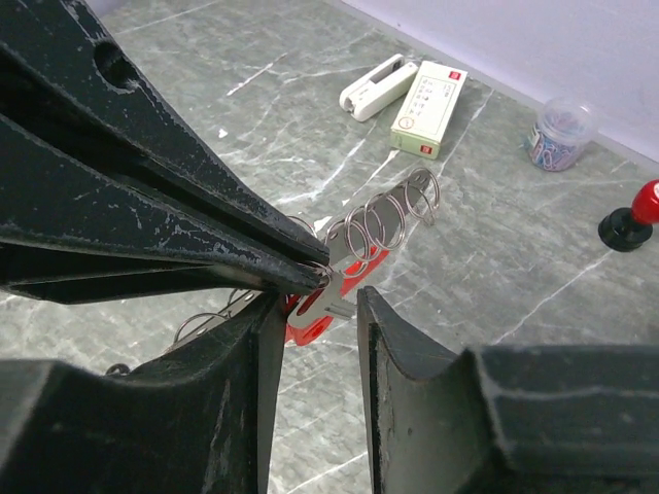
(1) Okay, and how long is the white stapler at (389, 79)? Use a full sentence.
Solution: Lengthwise, the white stapler at (389, 79) comes in at around 4.0 inches.
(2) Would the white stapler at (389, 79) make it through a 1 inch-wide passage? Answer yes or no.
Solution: no
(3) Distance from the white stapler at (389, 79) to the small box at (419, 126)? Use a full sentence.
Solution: The segment joining the small box at (419, 126) and the white stapler at (389, 79) has a length of 3.3 inches.
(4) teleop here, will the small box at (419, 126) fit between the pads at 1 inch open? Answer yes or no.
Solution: no
